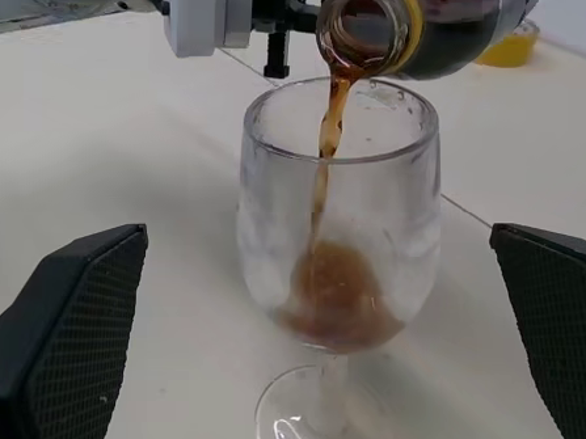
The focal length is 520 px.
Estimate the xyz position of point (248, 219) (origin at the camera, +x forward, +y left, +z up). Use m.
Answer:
(0.169, 0.015, 0.000)

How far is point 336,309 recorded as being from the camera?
0.558 feet

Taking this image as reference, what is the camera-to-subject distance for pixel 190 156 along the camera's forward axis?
432 millimetres

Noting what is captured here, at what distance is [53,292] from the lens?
6.9 cm

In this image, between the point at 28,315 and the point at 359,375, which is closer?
the point at 28,315

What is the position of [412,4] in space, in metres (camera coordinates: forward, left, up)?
(0.152, -0.035, 0.064)

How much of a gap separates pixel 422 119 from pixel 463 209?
10.24 inches

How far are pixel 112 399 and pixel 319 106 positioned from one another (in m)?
0.114

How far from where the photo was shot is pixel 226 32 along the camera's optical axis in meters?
0.188

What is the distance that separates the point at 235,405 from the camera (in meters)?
0.268

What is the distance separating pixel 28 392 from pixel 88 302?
0.017 metres

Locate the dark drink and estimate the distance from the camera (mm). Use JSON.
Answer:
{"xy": [331, 147], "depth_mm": 170}

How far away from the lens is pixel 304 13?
0.227 m

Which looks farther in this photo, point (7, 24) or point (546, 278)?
point (7, 24)

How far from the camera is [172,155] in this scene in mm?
432

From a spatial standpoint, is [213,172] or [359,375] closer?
[359,375]

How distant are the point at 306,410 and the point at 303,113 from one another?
167mm

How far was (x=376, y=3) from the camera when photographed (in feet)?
0.482

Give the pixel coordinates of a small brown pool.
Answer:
[333, 294]
